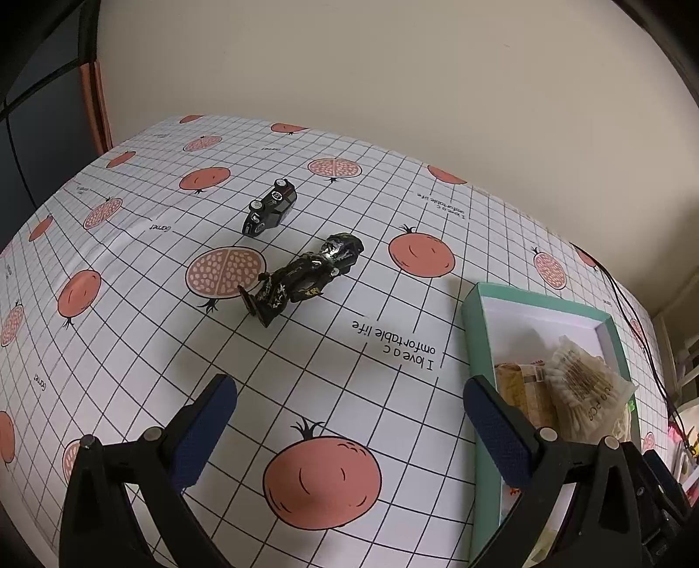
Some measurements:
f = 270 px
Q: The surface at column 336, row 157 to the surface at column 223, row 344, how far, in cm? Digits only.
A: 30.4
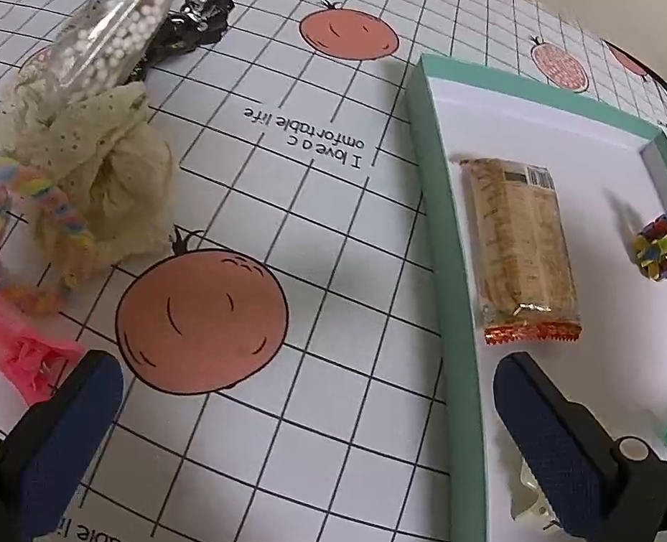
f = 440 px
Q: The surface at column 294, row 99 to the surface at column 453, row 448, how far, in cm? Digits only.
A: 19.4
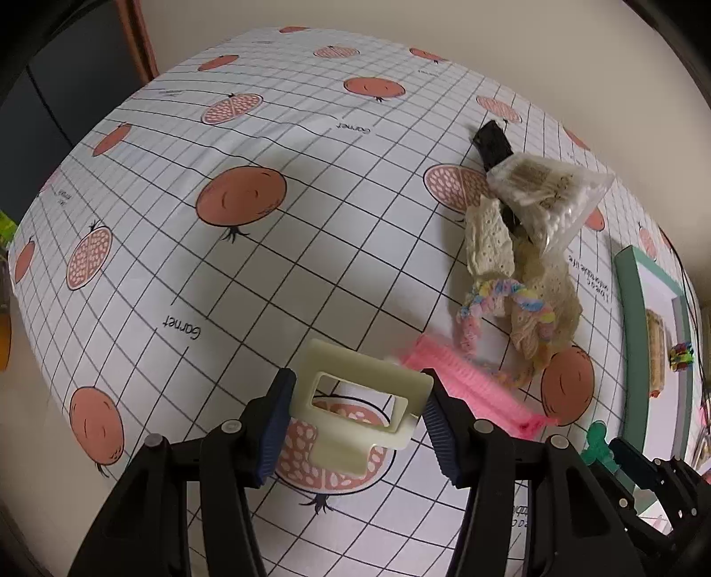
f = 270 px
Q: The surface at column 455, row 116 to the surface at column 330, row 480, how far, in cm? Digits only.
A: 35.1
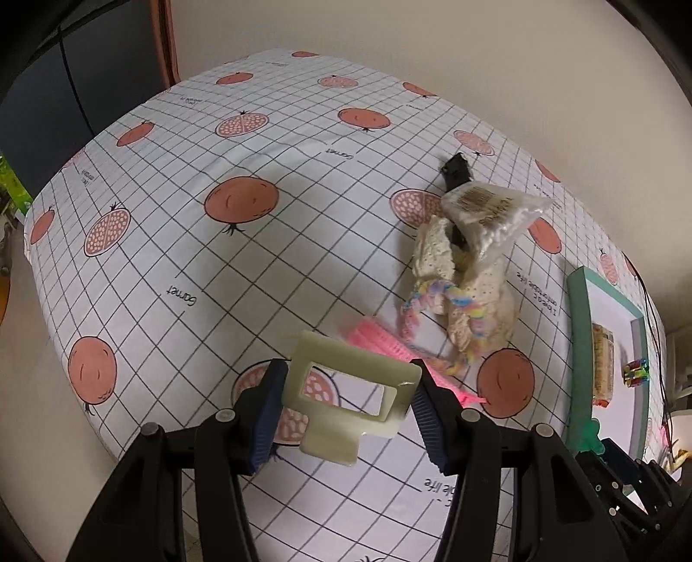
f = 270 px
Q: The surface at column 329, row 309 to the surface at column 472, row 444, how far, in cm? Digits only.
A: 14.4
